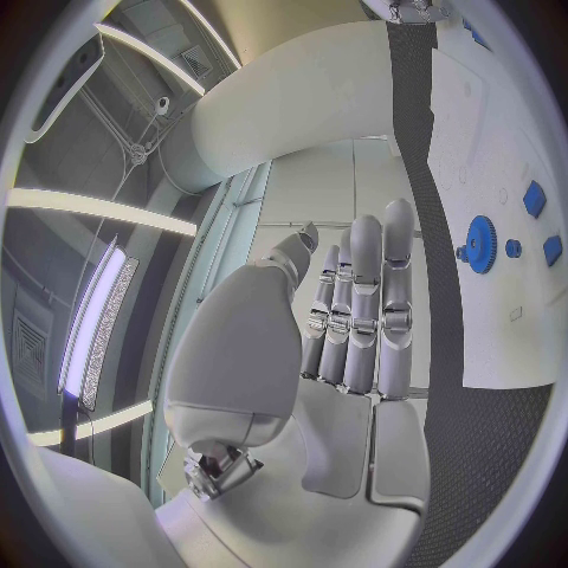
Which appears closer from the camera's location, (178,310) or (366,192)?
(366,192)

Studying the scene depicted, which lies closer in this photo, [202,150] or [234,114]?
[234,114]

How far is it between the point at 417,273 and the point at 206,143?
1977 millimetres

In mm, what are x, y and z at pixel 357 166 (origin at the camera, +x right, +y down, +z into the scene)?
(689, -924, 1305)

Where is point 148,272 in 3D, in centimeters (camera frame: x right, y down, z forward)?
(-156.1, -12.0, 143.6)

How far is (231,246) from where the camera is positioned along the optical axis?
1.836 m

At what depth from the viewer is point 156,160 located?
1313mm

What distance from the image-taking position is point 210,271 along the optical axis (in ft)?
5.975

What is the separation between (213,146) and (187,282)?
3.783 feet

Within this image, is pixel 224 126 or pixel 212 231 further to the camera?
pixel 212 231

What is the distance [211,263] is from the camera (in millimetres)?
1817

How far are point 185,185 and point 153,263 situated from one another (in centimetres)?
80.7

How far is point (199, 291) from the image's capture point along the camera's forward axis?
1.726m

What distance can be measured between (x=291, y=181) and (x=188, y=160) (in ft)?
3.638

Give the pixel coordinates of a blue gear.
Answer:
(479, 245)

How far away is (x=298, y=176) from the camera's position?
153.2 cm

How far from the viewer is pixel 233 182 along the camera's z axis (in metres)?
1.887

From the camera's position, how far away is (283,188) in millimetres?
1563
